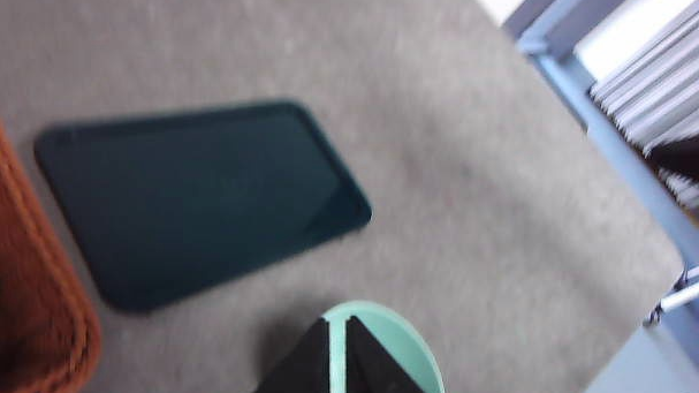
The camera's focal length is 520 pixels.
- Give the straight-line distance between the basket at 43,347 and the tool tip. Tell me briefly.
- The gap between the jaw tips and the basket at 43,347 is about 23.5 centimeters.
